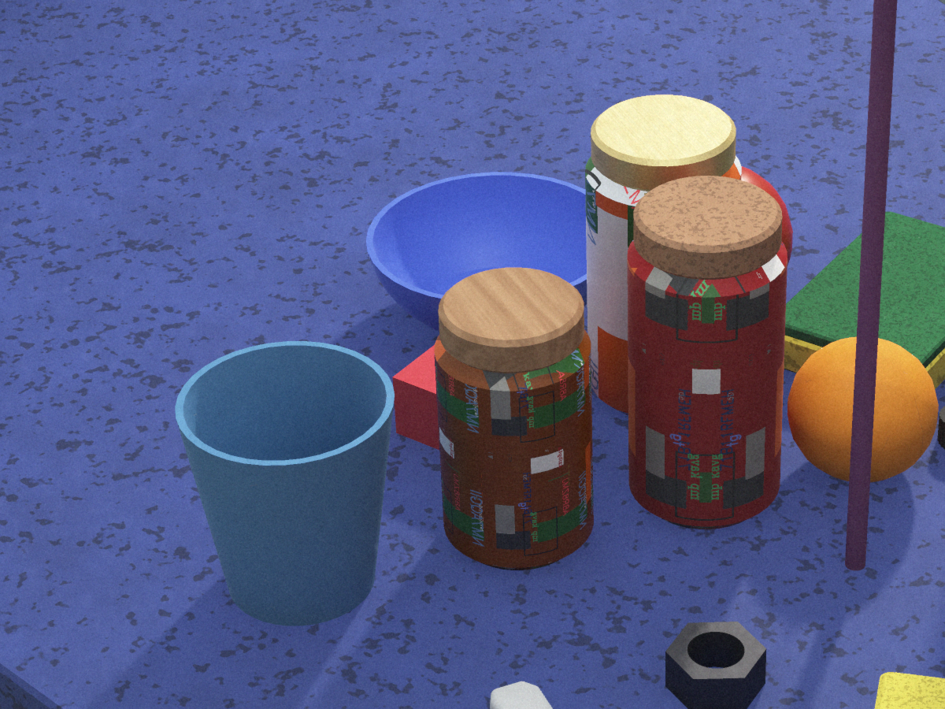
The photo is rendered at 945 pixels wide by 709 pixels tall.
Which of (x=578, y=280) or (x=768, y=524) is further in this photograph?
(x=578, y=280)

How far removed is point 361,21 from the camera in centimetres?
144.2

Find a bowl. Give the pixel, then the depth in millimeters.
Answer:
[476,235], 1215 millimeters

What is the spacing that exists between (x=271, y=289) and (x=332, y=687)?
0.29 metres

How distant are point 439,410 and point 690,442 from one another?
3.89 inches

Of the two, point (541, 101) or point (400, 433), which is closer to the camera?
point (400, 433)

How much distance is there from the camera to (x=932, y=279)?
1150 mm

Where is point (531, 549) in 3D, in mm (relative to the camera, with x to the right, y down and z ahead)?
(23, 76, 1016)

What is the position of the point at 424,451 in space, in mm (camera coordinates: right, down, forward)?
(-20, 41, 1098)

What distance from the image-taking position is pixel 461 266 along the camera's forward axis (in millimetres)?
1210

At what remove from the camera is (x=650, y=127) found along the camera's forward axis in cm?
106.1

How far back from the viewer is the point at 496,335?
97.0 centimetres

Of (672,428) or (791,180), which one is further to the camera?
(791,180)

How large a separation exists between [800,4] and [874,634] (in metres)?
0.54

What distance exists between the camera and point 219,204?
127.9cm

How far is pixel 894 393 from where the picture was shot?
40.75 inches

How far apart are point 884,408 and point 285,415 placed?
0.24 meters

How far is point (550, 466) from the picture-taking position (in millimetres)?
997
